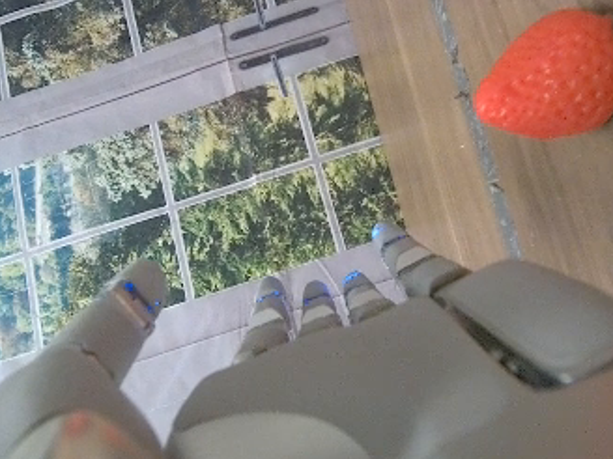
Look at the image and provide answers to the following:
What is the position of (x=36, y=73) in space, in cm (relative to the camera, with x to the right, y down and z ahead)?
(-38.7, -20.5, 59.3)

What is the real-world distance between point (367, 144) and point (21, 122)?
1.577 feet

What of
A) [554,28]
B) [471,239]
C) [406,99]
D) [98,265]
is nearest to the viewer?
[554,28]

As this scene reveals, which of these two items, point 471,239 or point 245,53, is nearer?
point 471,239

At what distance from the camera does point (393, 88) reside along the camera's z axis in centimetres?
44.1

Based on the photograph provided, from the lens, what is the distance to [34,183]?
56.0cm

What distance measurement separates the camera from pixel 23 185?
56.0 cm

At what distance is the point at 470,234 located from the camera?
0.325 meters

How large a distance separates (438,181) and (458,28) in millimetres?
131

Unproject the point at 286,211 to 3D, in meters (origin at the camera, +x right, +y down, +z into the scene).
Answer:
(-0.026, -0.021, 0.540)

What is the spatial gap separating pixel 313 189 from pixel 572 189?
14.60 inches

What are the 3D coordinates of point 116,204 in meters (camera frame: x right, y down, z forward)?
(-0.251, -0.030, 0.550)

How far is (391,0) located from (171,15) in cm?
35.7

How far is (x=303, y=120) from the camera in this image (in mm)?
560

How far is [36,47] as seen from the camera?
602mm

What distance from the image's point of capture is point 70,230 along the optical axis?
545 millimetres

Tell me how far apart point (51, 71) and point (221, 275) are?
1.219 ft

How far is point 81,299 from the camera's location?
0.528m

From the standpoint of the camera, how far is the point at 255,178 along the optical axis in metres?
0.549

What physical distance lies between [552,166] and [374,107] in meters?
0.360

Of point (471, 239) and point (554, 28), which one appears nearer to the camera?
point (554, 28)

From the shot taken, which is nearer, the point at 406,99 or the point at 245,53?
the point at 406,99

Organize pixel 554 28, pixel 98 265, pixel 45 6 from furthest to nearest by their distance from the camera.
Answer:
pixel 45 6 → pixel 98 265 → pixel 554 28
